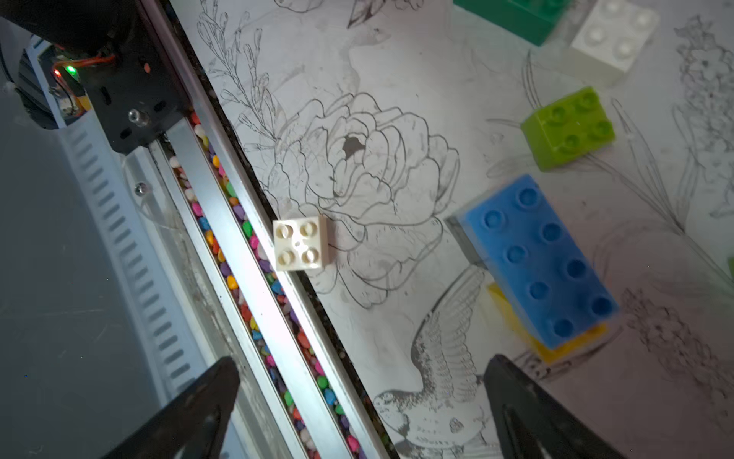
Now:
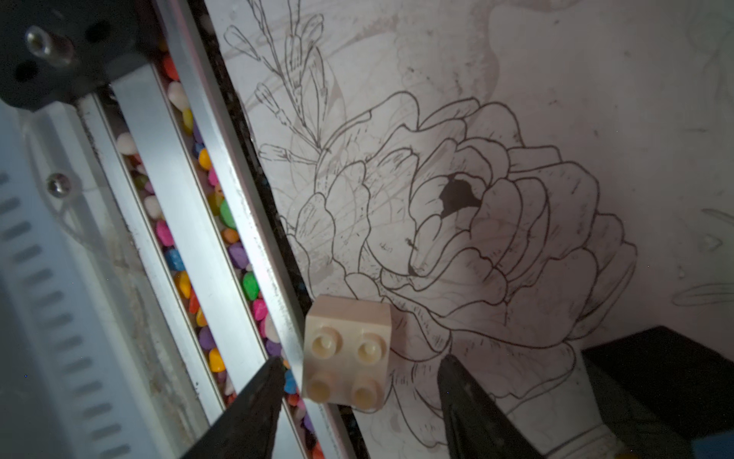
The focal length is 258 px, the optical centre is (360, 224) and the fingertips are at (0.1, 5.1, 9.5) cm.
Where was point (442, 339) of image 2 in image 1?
[361, 232]
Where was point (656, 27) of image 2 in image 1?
[432, 38]
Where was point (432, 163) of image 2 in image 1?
[335, 132]
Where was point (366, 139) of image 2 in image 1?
[298, 128]
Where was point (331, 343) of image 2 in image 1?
[287, 232]
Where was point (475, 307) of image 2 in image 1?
[375, 207]
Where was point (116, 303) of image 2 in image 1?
[171, 253]
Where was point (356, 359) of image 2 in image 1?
[301, 236]
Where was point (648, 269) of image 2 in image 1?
[467, 160]
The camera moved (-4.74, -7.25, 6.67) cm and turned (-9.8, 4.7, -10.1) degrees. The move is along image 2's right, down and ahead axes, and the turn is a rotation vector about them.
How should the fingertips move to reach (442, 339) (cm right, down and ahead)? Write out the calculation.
In image 1: (361, 232)
Lens distortion: small
With the camera's turn undone = (361, 232) rotated by (9.8, -4.7, 10.1) degrees = (342, 186)
Parallax in y = 186 - 339 = -153 px
Pixels from centre = 186 - 224 = -38 px
Depth = (focal length * move down - pixels from centre * move ahead) / parallax = (258 * (-7.25) - (-38) * 6.67) / (-153) = (-1870.5 - (-253.46)) / (-153) = -1617.04 / (-153) = 10.6 cm
Right of the camera: about 3.4 cm
Down from the camera: about 4.4 cm
Offset = (right, down, depth) - fingertips = (3.4, 4.4, 10.6) - (0.1, 5.1, 9.5) = (3.3, -0.7, 1.1) cm
Between the fingers? maybe
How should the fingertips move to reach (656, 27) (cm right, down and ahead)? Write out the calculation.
In image 1: (432, 38)
Lens distortion: small
With the camera's turn undone = (432, 38) rotated by (9.8, -4.7, 10.1) degrees = (458, -16)
Parallax in x = 458 - 656 = -198 px
Pixels from centre = 458 - 360 = 98 px
Depth = (focal length * move right - pixels from centre * move ahead) / parallax = (258 * (-4.74) - 98 * 6.67) / (-198) = (-1222.92 - 653.66) / (-198) = -1876.58 / (-198) = 9.5 cm
Right of the camera: about 11.0 cm
Down from the camera: about -6.7 cm
Offset = (right, down, depth) - fingertips = (11.0, -6.7, 9.5) - (0.1, 5.1, 9.5) = (10.9, -11.8, 0.0) cm
Between the fingers? no
